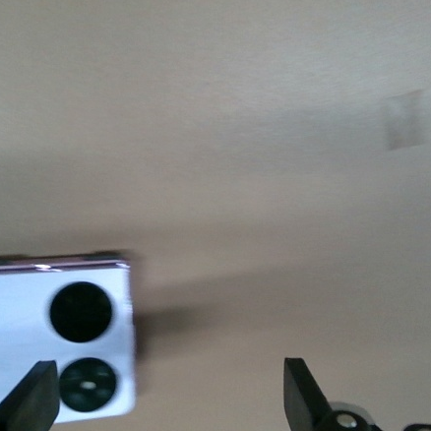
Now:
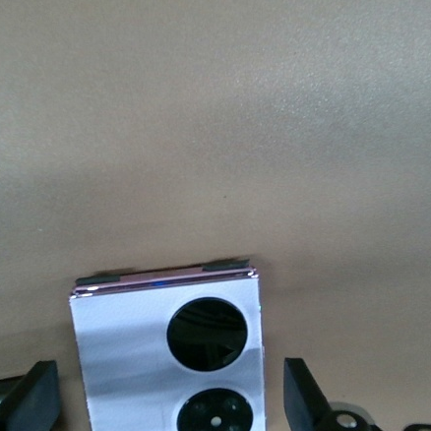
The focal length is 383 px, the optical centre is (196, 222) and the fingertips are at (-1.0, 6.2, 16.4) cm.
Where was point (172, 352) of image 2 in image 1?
[52, 325]
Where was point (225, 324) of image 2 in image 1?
[96, 303]
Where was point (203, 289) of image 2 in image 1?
[78, 275]
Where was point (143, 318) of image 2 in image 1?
[26, 296]
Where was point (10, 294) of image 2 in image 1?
out of view
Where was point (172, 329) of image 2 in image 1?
[51, 305]
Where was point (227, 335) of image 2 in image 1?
[97, 312]
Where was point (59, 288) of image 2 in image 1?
out of view
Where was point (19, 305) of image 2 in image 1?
out of view
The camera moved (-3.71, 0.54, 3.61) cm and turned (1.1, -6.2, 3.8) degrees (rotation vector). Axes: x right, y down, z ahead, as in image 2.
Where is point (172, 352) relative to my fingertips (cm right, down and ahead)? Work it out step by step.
Match in image 1: (52, 325)
Lens distortion: small
Without the rotation = (52, 325) rotated by (-1.1, 6.2, -3.8) degrees = (104, 337)
Disparity in x = 104 - 172 = -68 px
Pixels from centre = 104 - 196 = -92 px
Depth = (focal length * move right - pixels from centre * move ahead) / disparity = (383 * (-3.71) - (-92) * 3.61) / (-68) = (-1420.93 - (-332.12)) / (-68) = -1088.81 / (-68) = 16.0 cm
Right of the camera = (x - centre x) * depth / focal length = (172 - 196) * 16.0 / 383 = -1.0 cm
Down from the camera = (y - centre y) * depth / focal length = (352 - 222) * 16.0 / 383 = 5.4 cm
From the fingertips = (right, down, depth) - fingertips = (-1.0, 5.4, 16.0) - (-1.0, 6.2, 16.4) = (0.0, -0.8, -0.4) cm
Between the fingers? yes
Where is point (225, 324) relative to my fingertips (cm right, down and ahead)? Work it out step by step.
Match in image 1: (96, 303)
Lens distortion: small
Without the rotation = (96, 303) rotated by (-1.1, 6.2, -3.8) degrees = (145, 314)
Disparity in x = 145 - 225 = -80 px
Pixels from centre = 145 - 196 = -51 px
Depth = (focal length * move right - pixels from centre * move ahead) / disparity = (383 * (-3.71) - (-51) * 3.61) / (-80) = (-1420.93 - (-184.11)) / (-80) = -1236.82 / (-80) = 15.5 cm
Right of the camera = (x - centre x) * depth / focal length = (225 - 196) * 15.5 / 383 = 1.2 cm
Down from the camera = (y - centre y) * depth / focal length = (324 - 222) * 15.5 / 383 = 4.1 cm
From the fingertips = (right, down, depth) - fingertips = (1.2, 4.1, 15.5) - (-1.0, 6.2, 16.4) = (2.2, -2.1, -0.9) cm
Between the fingers? no
